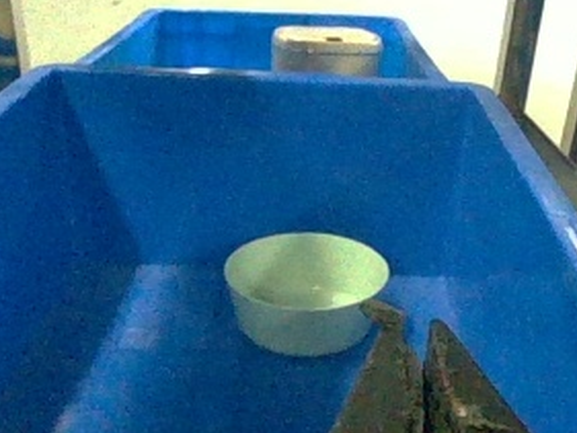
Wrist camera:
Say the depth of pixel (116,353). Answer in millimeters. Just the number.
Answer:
589
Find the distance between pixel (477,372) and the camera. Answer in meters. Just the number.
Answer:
0.087
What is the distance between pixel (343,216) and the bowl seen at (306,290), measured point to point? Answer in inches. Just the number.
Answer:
2.8
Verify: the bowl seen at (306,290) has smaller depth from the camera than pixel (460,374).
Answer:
no
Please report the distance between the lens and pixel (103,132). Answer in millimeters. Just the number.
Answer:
661
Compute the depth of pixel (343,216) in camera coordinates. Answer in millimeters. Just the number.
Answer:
679
